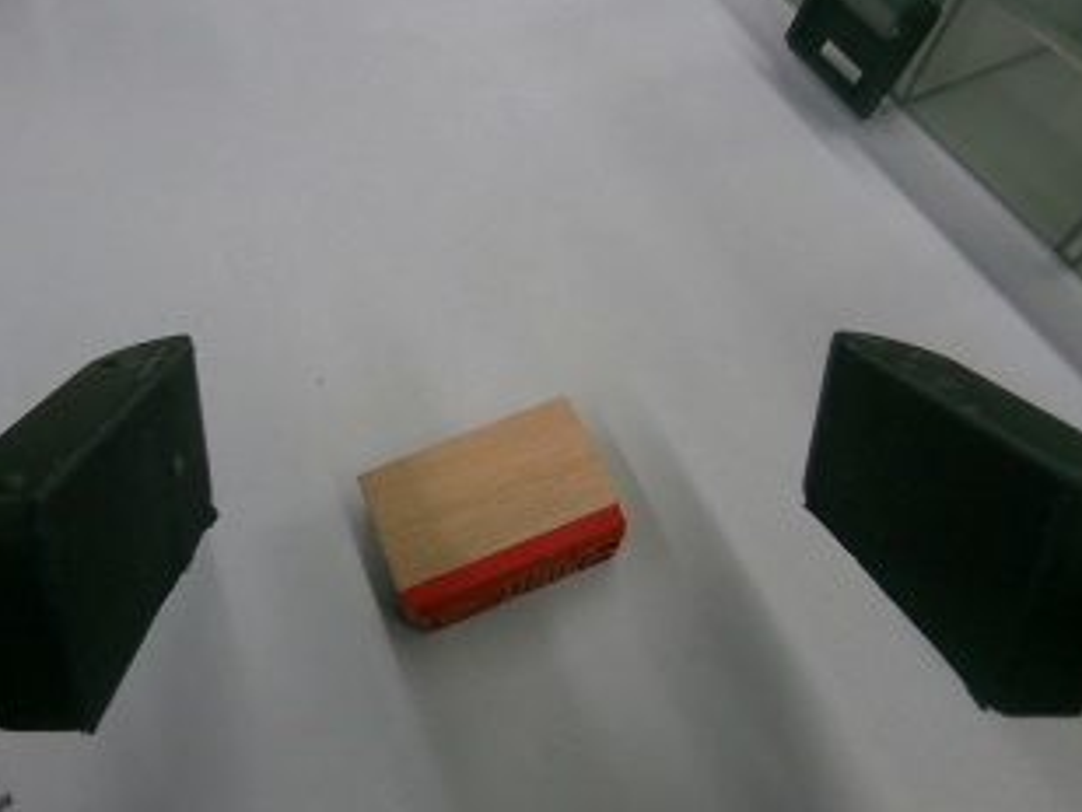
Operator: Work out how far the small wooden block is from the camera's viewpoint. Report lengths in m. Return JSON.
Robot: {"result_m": 0.114}
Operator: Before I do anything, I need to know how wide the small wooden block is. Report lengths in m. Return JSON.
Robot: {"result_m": 0.034}
